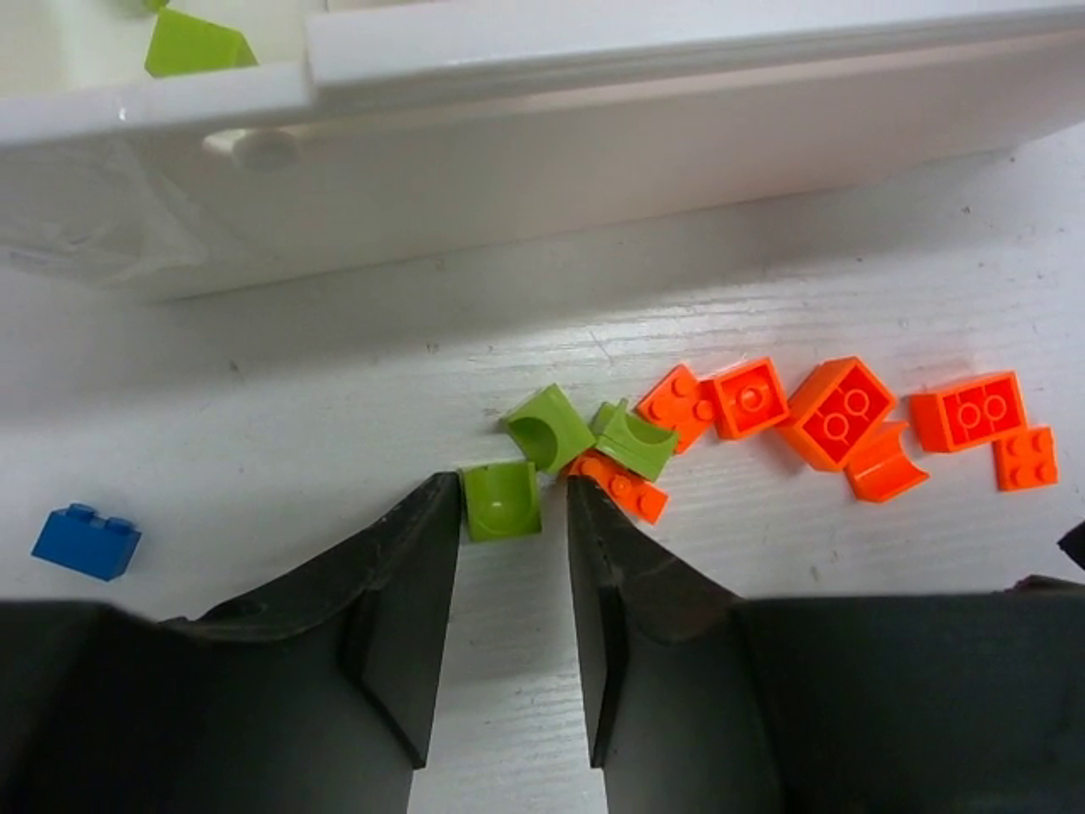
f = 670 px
Input: Should a centred tool travel towards or away from the right side of the frame to grab the small orange lego located at [1026, 465]?
Output: towards
Input: If this image were rotated a full 360 degrees, on which side of the green lego located at [499, 490] would the small orange lego located at [1026, 465] be, left or right?
Output: right
Input: Putting the green lego located at [499, 490] and the blue lego located at [80, 541] in a lunchbox without changing their sideways order in the image, on which side does the green lego located at [499, 490] end up: right or left?
Output: right
Input: To put the blue lego located at [80, 541] at the image centre by turning the camera, should the camera turn right or left?
Output: left
